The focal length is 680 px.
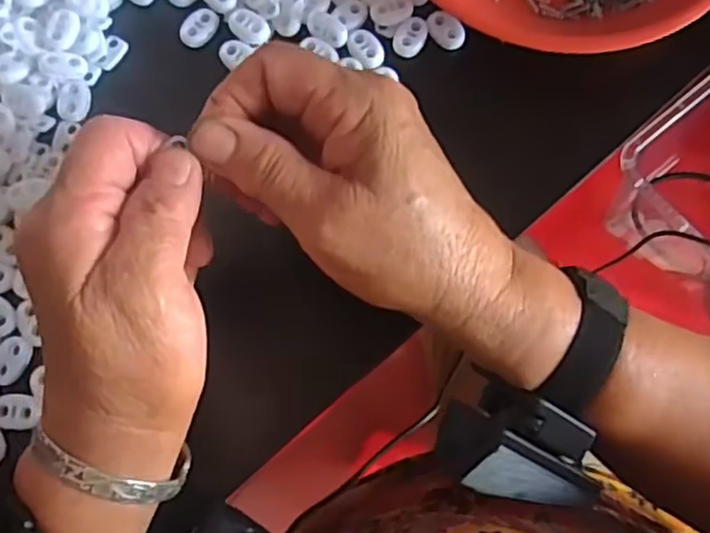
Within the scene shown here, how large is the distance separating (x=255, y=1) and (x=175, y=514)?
0.823 ft

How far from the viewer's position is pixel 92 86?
35.5cm

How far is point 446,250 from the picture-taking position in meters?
0.237

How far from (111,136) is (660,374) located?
218mm

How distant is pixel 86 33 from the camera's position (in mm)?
352

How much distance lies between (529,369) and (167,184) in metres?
0.147

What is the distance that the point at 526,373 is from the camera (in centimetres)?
25.5

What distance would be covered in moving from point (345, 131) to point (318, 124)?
1.2 cm

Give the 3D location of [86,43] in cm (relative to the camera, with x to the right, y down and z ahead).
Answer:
(-13.5, -11.3, 35.1)

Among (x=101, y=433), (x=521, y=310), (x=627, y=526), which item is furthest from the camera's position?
(x=627, y=526)

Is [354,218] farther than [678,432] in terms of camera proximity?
No

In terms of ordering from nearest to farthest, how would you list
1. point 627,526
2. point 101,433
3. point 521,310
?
point 101,433 → point 521,310 → point 627,526

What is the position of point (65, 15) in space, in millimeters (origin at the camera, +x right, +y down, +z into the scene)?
(-146, -127, 351)

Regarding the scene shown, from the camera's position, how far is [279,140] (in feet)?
0.787

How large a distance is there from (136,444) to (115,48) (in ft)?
0.732

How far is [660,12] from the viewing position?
33.6 cm

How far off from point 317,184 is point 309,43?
0.491 ft

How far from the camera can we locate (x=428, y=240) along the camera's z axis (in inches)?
9.17

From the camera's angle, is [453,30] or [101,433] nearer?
[101,433]

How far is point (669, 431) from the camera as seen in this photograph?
0.257 meters

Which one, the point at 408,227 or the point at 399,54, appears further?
the point at 399,54

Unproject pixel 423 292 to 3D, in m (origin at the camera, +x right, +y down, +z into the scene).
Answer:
(0.025, 0.009, 0.239)

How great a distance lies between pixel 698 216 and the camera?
2.048ft
